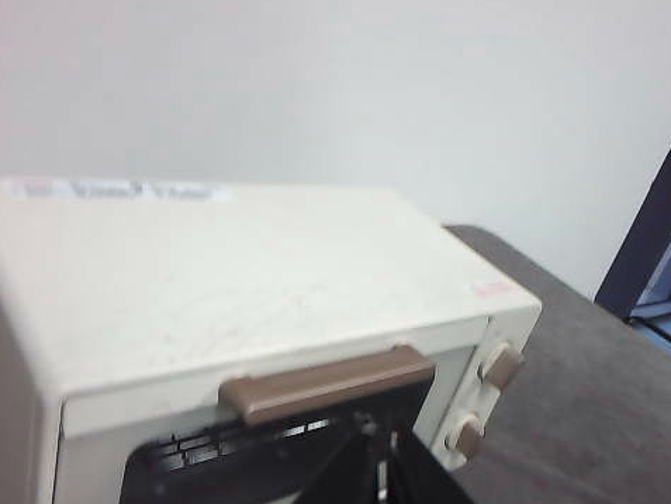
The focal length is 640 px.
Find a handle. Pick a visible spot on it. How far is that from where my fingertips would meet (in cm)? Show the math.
Where the fingertips would meet: pixel (388, 437), depth: about 12.3 cm
Handle: pixel (327, 382), depth: about 34.8 cm
Ahead = object depth - fingertip depth = 34.8 - 12.3 = 22.5 cm
Right of the fingertips: about -3.2 cm
Down from the fingertips: about 2.4 cm
Straight-line distance = sqrt(ahead^2 + right^2 + down^2) = sqrt(22.5^2 + (-3.2)^2 + 2.4^2) = 22.9 cm
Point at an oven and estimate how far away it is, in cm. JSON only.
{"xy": [232, 325], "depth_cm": 34.6}
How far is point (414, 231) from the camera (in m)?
0.547
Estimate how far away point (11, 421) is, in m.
0.320
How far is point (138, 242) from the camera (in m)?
0.388
